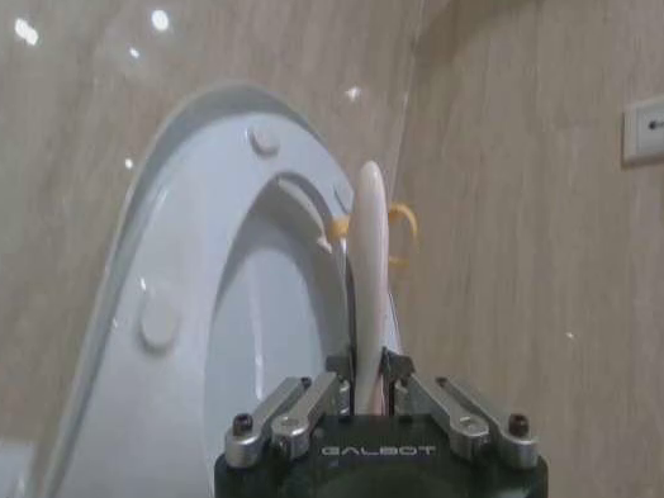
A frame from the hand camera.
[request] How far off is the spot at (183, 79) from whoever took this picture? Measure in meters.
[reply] 0.731 m
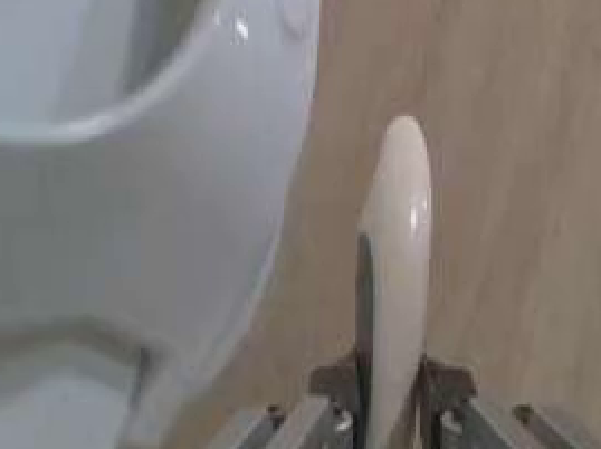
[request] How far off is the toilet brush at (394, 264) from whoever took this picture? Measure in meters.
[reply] 0.179 m
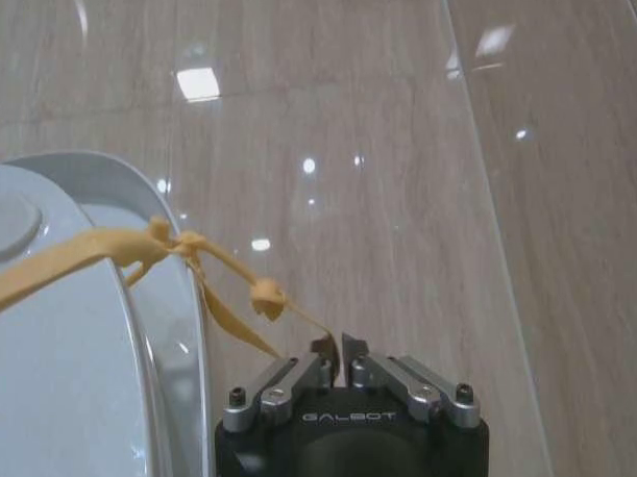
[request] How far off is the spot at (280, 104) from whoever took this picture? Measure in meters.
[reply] 0.694 m
